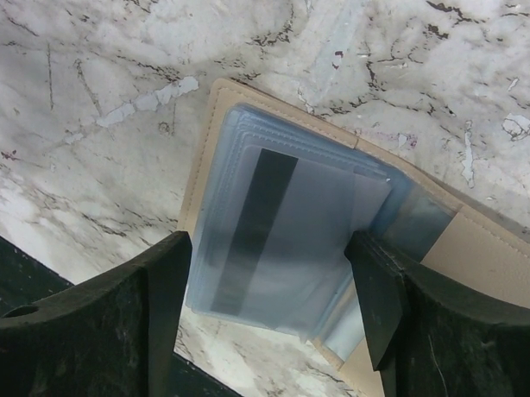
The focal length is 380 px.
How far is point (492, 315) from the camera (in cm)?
6.6
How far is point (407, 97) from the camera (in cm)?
12.5
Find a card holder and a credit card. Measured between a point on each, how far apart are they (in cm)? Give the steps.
Card holder: pixel (507, 259), depth ≈ 11.9 cm
Credit card: pixel (253, 220), depth ≈ 14.5 cm
Gap in the image plane ≈ 8.5 cm
Depth gap = 14.5 - 11.9 = 2.6 cm
Straight-line distance = sqrt(gap in the image plane^2 + depth gap^2) = sqrt(8.5^2 + 2.6^2) = 8.9 cm
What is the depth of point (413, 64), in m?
0.120
